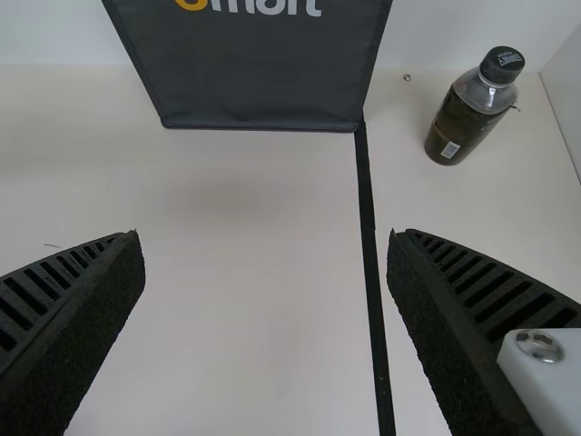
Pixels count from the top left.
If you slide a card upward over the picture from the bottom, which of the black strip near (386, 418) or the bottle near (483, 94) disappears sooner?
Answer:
The black strip
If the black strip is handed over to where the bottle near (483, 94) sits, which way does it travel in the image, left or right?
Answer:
Right
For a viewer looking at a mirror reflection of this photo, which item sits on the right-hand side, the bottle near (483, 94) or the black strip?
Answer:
The black strip
